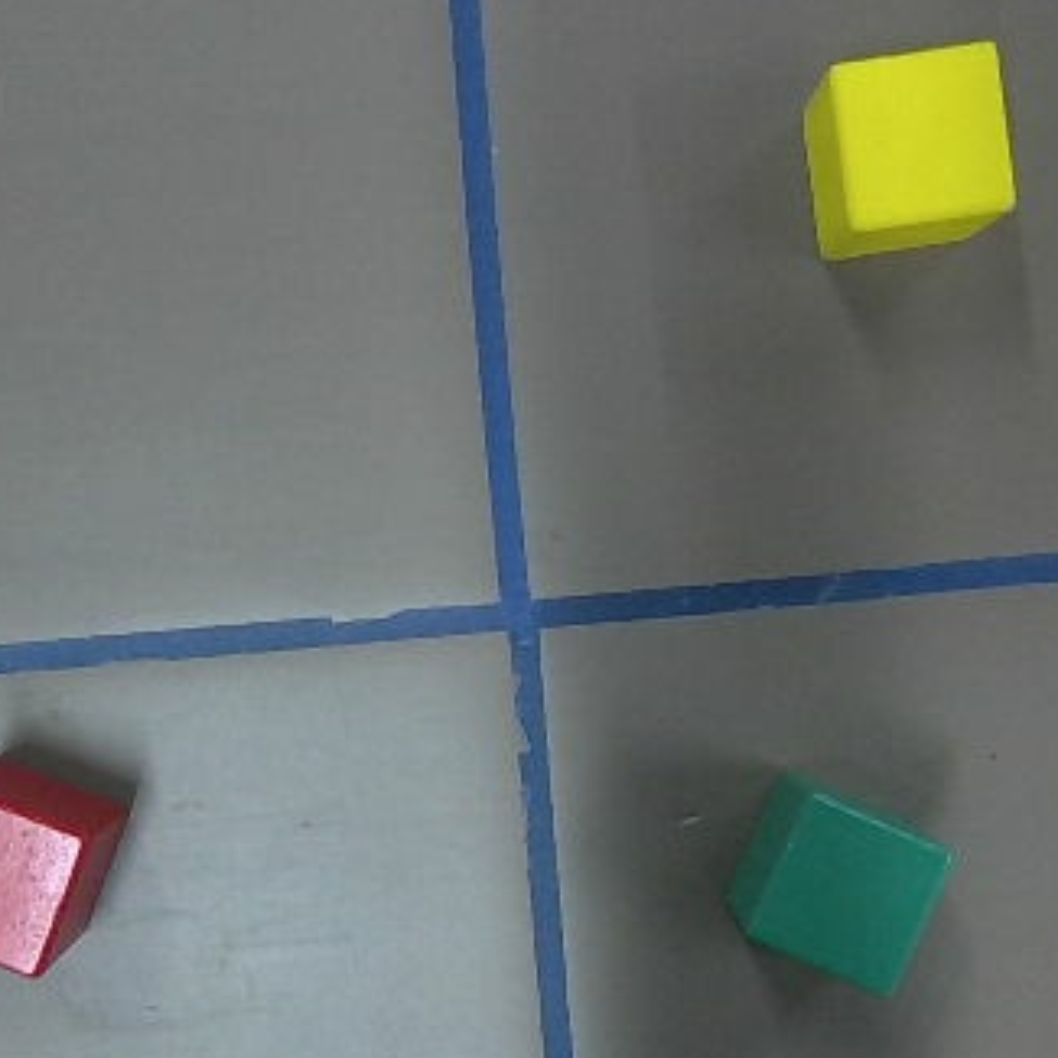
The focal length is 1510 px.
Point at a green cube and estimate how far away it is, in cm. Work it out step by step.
Pixel: (835, 887)
Endpoints: (751, 847), (926, 926)
Apparent size = sqrt((926 - 751)^2 + (926 - 847)^2) = 192 px
Real size ≈ 5.8 cm
Distance = focal length * real size / apparent size = 1510 * 5.8 / 192 = 45.6 cm
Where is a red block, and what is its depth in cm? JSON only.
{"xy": [14, 854], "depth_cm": 46.8}
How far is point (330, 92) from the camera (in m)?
0.497
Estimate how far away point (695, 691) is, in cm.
50.8
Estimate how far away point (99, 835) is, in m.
0.481
